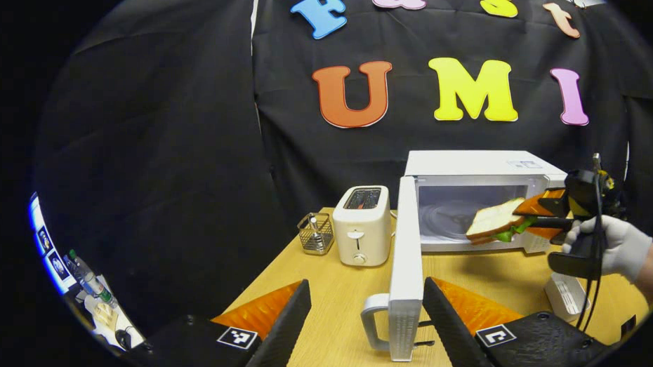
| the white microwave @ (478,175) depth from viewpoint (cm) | 37.5 |
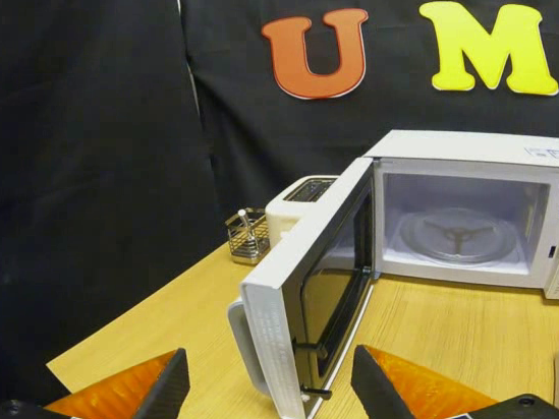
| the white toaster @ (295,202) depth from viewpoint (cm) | 53.6 |
